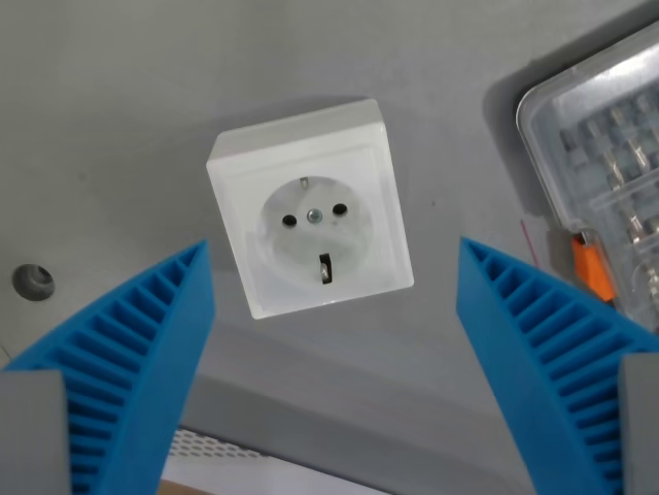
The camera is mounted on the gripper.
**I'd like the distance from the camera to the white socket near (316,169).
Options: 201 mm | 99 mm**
201 mm

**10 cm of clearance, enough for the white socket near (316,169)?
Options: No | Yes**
Yes

